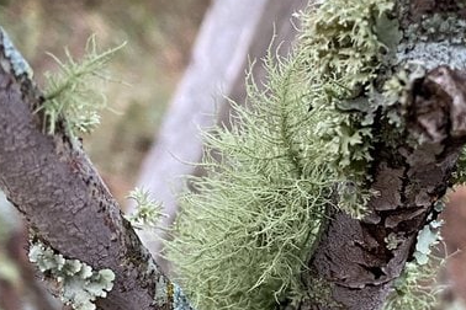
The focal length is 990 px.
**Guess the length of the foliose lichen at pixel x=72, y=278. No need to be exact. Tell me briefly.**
That's around 2 cm.

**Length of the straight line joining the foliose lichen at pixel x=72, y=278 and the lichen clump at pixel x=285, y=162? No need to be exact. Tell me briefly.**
Roughly 6 cm in a straight line.

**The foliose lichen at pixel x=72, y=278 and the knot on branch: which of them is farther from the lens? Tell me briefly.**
The foliose lichen, I'd say.

